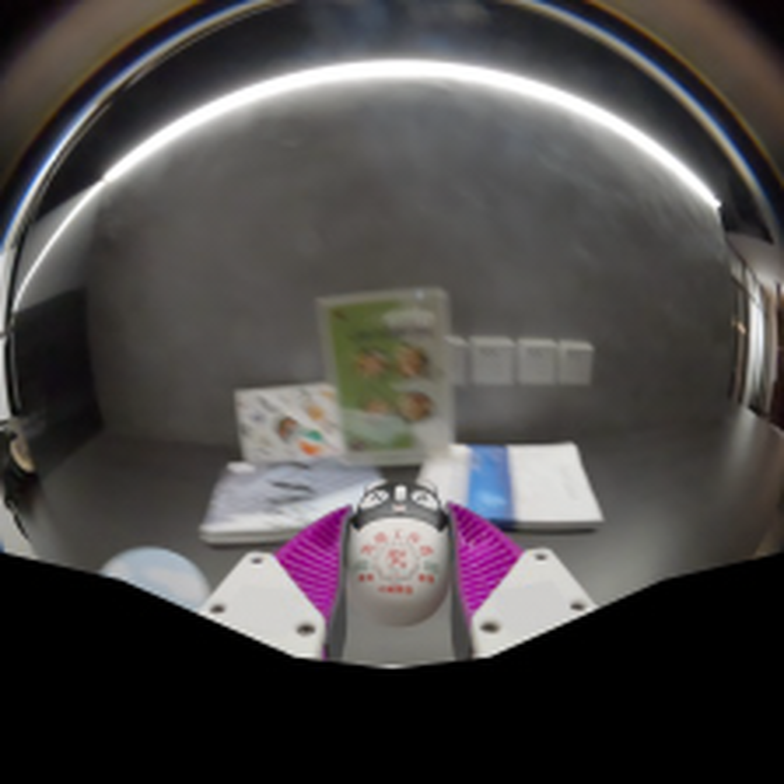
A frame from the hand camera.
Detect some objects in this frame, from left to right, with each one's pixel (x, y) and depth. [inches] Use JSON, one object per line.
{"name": "green framed picture", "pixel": [386, 358], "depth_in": 20.8}
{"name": "white wall socket", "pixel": [491, 355], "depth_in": 23.3}
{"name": "white blue book", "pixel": [533, 488], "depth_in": 17.7}
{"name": "white wall socket", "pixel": [537, 358], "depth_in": 23.3}
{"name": "white wall socket", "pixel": [575, 362], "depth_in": 23.2}

